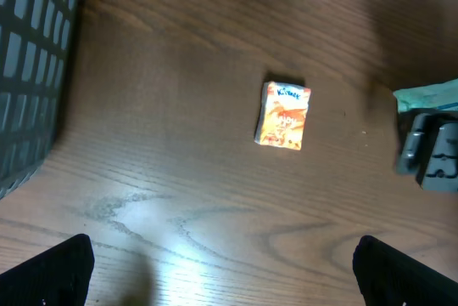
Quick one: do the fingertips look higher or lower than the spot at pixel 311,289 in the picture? The fingertips are higher in the picture.
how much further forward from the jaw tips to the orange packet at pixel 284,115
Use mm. Estimated 229 mm.
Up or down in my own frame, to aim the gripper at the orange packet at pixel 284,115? Shift down.
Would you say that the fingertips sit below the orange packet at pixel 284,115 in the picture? Yep.
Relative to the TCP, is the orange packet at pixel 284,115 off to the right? yep
